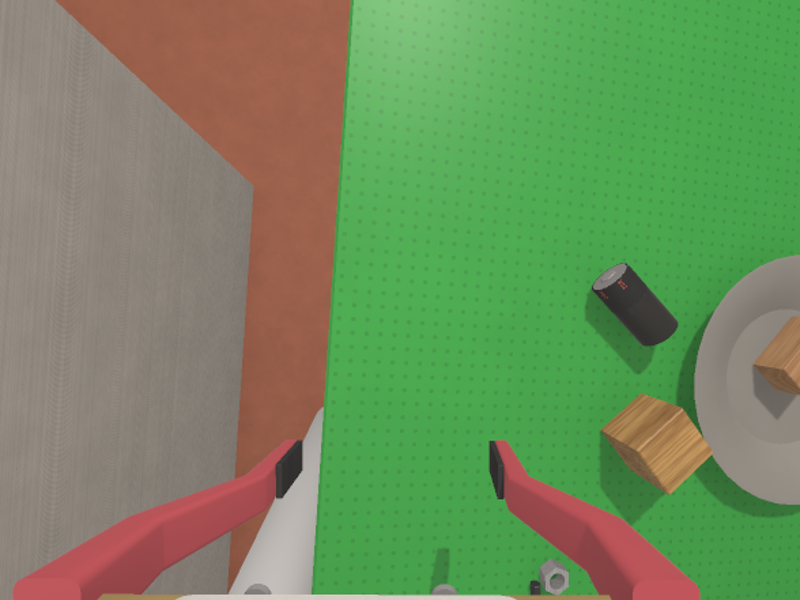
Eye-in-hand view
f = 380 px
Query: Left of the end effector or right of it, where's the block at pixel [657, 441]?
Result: Right
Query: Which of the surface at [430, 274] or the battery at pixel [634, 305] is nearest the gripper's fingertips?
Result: The surface at [430, 274]
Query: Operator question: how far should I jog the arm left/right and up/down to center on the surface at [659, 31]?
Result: Right by 168mm and up by 240mm
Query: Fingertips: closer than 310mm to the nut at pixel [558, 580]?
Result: Yes
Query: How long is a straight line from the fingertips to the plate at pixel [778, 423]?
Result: Approximately 291mm
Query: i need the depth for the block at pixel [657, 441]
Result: Approximately 221mm
